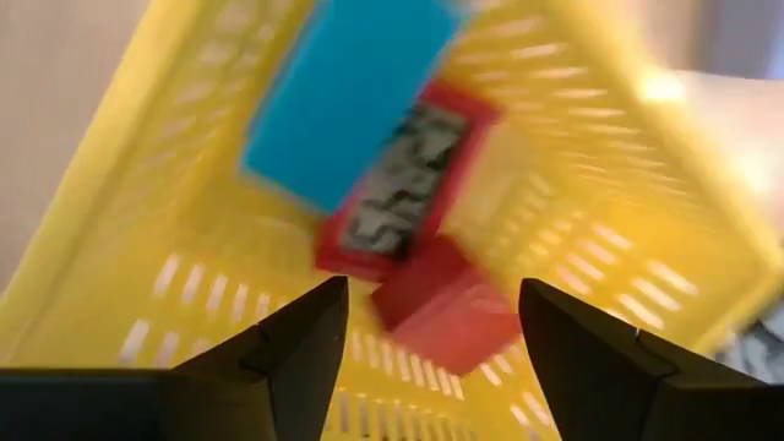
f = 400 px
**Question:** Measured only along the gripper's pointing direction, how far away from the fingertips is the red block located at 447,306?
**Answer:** 0.020 m or so.

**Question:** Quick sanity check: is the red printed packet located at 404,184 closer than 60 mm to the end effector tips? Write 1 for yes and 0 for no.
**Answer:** 1

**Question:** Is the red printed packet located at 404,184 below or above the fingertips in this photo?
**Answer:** In the photo, the red printed packet located at 404,184 is above the fingertips.

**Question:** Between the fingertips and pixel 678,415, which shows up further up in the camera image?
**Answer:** In the camera image, the fingertips appear further up.

